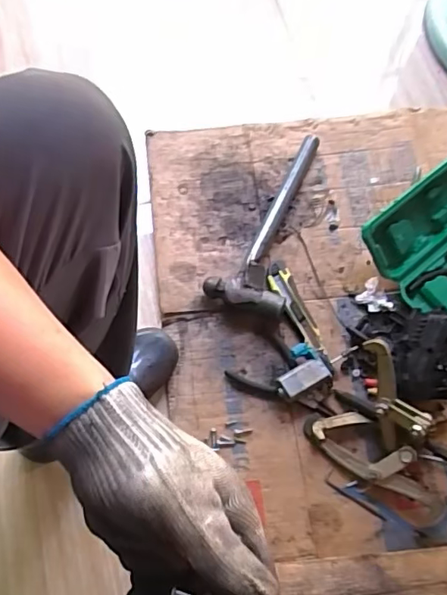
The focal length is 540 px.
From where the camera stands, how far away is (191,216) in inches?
33.84

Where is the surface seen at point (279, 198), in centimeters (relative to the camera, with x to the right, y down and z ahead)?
(8.5, -14.9, 84.9)

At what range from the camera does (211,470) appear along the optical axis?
0.872ft

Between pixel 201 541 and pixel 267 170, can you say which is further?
pixel 267 170

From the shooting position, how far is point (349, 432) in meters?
0.72

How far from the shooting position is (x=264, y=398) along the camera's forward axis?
2.419 feet

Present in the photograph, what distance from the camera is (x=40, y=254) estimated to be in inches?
14.23

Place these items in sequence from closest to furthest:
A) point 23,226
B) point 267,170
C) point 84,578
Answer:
point 23,226 < point 84,578 < point 267,170

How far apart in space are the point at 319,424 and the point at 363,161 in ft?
1.48

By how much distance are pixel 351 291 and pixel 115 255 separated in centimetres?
49.2

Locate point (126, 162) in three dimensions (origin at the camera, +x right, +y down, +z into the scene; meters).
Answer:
(-0.068, -0.093, 0.386)

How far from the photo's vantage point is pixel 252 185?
2.913 feet

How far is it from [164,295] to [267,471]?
0.29m

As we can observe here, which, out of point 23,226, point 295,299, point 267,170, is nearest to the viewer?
point 23,226

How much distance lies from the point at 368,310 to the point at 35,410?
1.961 feet

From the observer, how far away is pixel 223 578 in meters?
0.24

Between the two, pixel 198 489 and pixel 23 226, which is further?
pixel 23 226

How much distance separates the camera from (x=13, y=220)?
1.154ft

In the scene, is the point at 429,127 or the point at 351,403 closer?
the point at 351,403

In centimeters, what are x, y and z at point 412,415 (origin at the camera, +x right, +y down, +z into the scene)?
(23.5, 14.9, 66.3)

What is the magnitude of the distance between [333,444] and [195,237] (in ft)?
1.23

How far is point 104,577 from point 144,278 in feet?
1.41

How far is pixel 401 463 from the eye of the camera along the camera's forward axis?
665mm
